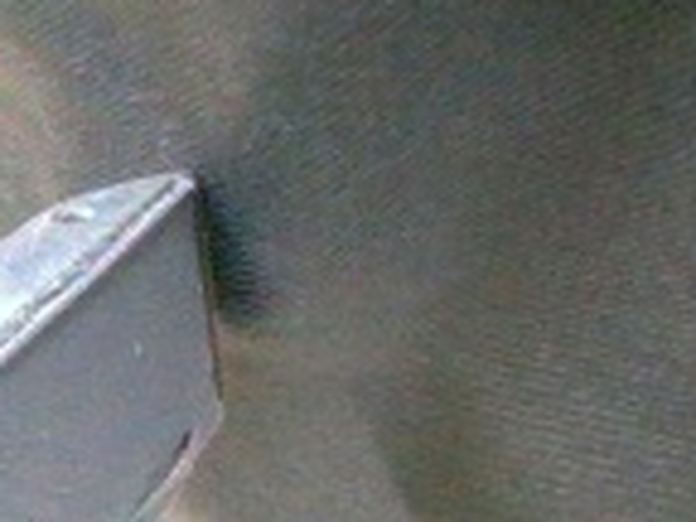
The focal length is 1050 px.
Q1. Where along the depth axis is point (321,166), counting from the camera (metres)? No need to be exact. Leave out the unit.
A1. 0.09

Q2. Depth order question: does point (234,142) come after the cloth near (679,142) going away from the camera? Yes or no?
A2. yes

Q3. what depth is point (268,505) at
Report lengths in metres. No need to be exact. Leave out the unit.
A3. 0.13

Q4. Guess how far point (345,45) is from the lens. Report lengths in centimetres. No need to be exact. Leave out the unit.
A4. 8

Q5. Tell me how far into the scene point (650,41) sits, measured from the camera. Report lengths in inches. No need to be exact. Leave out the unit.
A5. 3

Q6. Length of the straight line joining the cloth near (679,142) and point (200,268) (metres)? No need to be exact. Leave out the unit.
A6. 0.04

